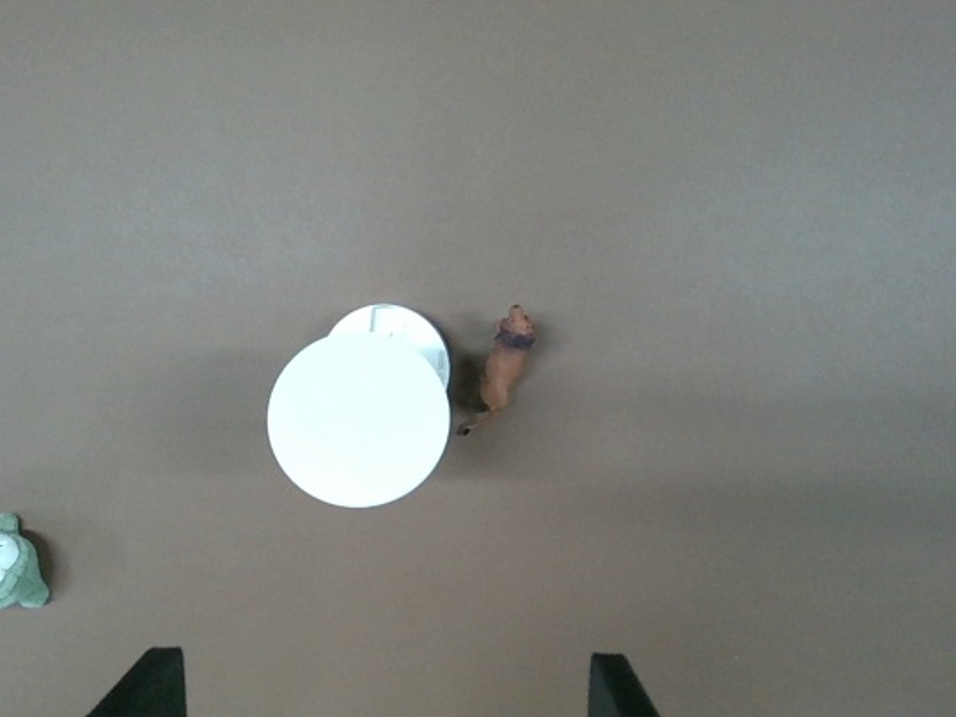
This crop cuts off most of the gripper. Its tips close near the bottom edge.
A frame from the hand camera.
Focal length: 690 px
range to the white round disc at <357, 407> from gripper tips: 28.8cm.
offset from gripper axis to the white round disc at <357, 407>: 3.7cm left / 5.5cm up.
